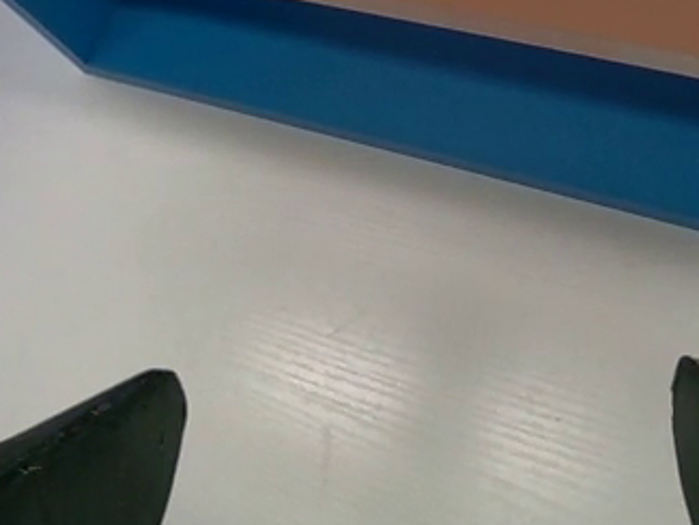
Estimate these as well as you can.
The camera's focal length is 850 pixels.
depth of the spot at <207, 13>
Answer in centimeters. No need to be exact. Approx. 54 cm
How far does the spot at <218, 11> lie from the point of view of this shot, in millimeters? Approx. 540 mm
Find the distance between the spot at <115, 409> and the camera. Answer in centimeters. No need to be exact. Approx. 13 cm
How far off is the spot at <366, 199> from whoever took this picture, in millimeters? Approx. 462 mm
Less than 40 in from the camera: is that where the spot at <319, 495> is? Yes
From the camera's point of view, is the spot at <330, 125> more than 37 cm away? Yes
